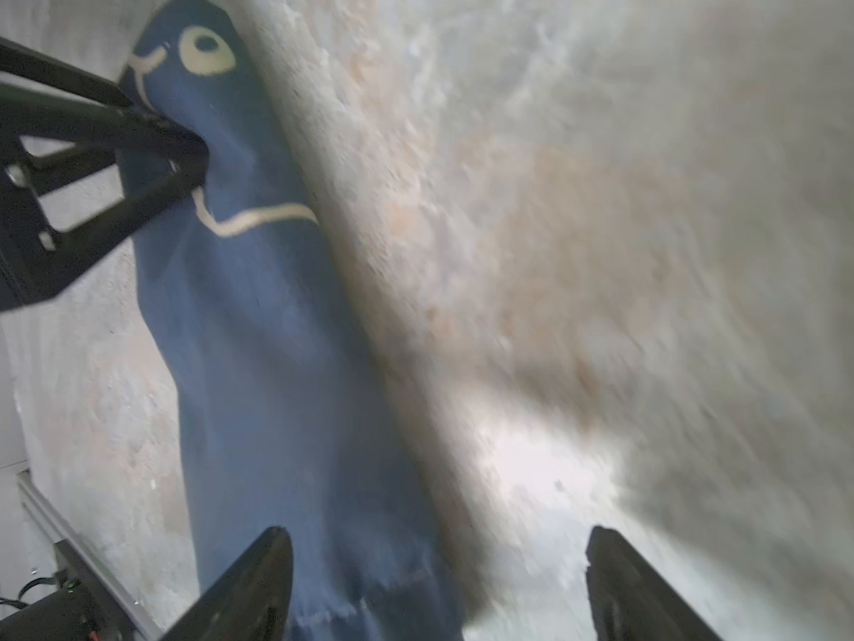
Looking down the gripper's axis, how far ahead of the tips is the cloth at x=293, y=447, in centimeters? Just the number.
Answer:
3.5
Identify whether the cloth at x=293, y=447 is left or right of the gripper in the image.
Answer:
left
